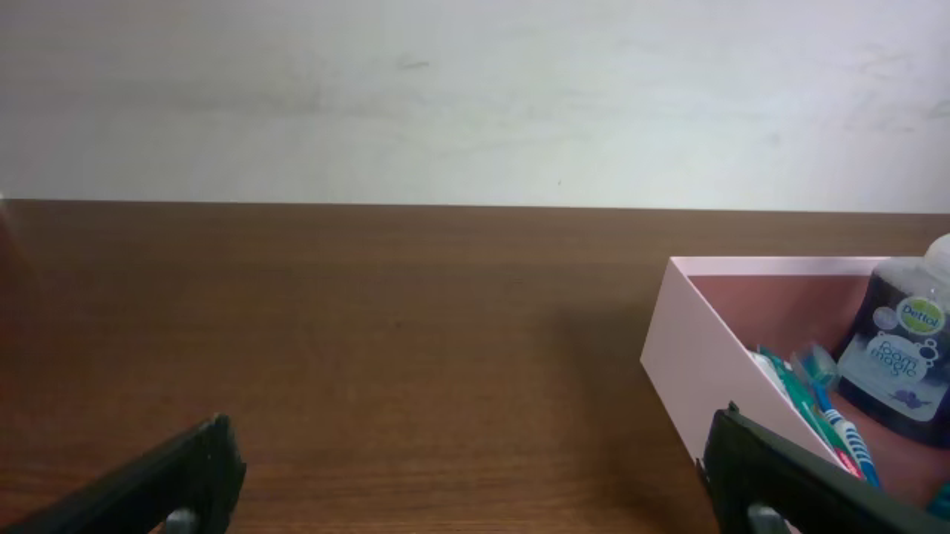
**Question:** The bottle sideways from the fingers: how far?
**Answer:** right by 10.4 inches

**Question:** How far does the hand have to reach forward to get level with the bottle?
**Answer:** 6.9 inches

